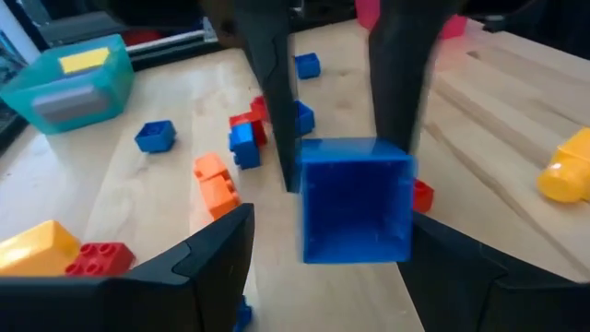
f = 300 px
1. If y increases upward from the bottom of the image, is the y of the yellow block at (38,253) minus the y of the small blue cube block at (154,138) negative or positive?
negative
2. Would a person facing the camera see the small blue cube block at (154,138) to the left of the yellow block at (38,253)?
yes
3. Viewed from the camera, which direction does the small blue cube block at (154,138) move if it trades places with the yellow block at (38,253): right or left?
left
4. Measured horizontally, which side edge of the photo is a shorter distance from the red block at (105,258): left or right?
left
